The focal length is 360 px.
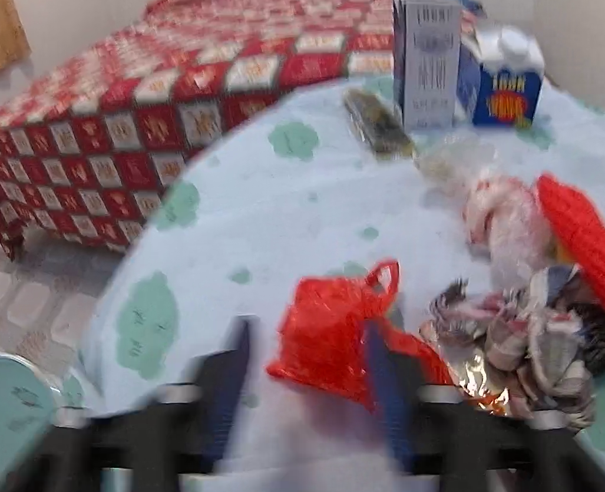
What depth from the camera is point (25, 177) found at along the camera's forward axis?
0.827m

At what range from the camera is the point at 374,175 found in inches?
11.00

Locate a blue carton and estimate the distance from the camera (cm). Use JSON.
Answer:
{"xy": [505, 84], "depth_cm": 28.8}

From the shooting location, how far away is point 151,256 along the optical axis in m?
0.237

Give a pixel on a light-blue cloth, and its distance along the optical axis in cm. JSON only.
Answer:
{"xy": [261, 202], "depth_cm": 26.4}

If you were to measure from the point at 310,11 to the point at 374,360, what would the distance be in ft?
3.572

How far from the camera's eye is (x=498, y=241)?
0.188 m

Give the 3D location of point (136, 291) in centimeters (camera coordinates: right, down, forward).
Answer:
(-10.6, 3.0, 21.5)

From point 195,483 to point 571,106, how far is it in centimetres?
51.1

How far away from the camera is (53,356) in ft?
2.900

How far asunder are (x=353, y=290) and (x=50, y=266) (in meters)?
1.416

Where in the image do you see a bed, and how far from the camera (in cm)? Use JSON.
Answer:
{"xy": [189, 84], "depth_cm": 55.7}

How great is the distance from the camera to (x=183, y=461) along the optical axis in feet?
0.210

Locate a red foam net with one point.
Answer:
(596, 250)

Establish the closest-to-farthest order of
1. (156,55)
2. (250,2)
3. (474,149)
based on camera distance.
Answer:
1. (474,149)
2. (156,55)
3. (250,2)

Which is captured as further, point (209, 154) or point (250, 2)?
point (250, 2)

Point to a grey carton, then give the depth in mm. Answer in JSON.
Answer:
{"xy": [428, 62], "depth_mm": 281}

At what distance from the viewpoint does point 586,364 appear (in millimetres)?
128

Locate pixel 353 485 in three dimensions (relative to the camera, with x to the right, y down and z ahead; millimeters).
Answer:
(21, 102, 130)

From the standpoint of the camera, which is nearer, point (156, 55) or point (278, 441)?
point (278, 441)

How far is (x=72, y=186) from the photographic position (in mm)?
803

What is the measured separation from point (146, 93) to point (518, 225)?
0.626 meters

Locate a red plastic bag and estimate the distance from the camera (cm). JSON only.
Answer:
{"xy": [324, 327], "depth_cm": 14.0}
